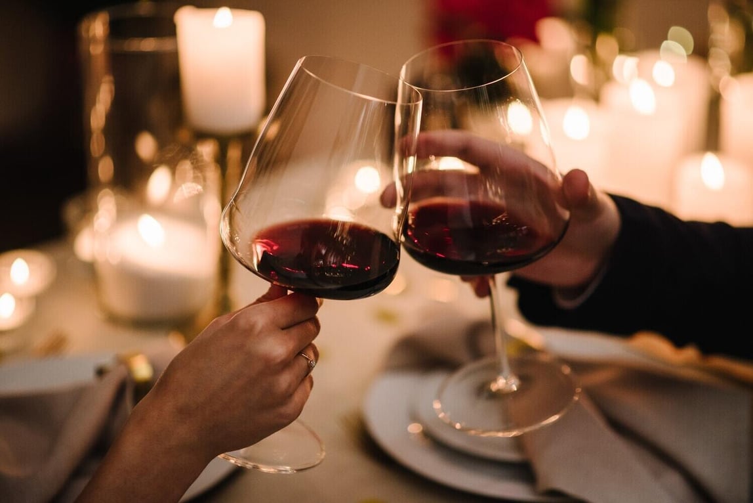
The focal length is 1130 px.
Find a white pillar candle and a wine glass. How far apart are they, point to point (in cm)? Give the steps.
White pillar candle: at (222, 67), depth ≈ 84.0 cm
Wine glass: at (322, 203), depth ≈ 66.6 cm
Gap across the image ≈ 13.7 cm
Depth gap = 84.0 − 66.6 = 17.4 cm
Distance = √(gap across the image² + depth gap²) = √(13.7² + 17.4²) = 22.1 cm
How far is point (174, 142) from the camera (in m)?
0.892
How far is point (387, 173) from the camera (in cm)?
64.5
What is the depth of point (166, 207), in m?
0.914
